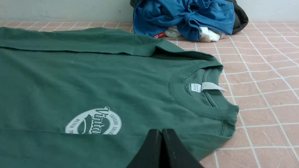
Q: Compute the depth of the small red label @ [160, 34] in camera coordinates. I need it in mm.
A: 602 mm
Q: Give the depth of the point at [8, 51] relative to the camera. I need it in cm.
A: 53.5 cm
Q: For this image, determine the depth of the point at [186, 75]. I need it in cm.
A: 44.5 cm
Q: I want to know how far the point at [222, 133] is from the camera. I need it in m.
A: 0.314 m
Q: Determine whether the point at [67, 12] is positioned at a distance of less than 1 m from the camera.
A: yes
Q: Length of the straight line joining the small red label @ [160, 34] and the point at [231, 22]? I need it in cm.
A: 18.7 cm
